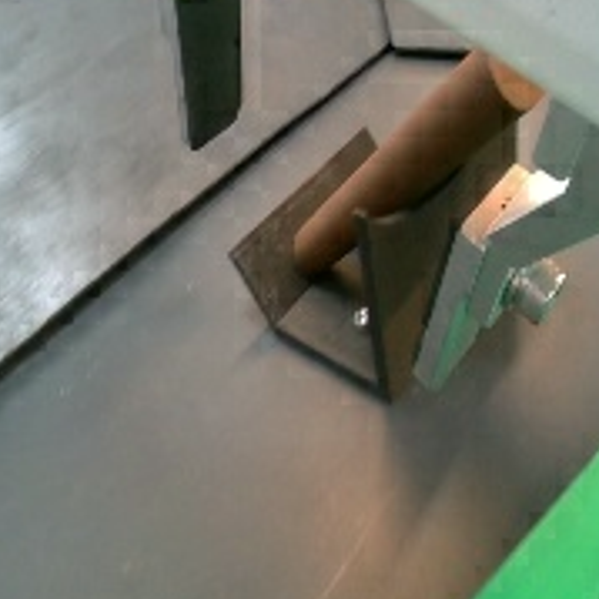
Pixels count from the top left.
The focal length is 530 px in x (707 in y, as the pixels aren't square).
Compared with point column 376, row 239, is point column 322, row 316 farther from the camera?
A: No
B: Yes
B
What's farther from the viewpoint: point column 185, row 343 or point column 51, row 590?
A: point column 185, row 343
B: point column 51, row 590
A
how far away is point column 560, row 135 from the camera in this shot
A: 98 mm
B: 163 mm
A
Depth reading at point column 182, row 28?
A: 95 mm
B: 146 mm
B
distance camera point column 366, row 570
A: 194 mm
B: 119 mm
A
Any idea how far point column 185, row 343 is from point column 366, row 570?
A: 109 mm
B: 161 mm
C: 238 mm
B
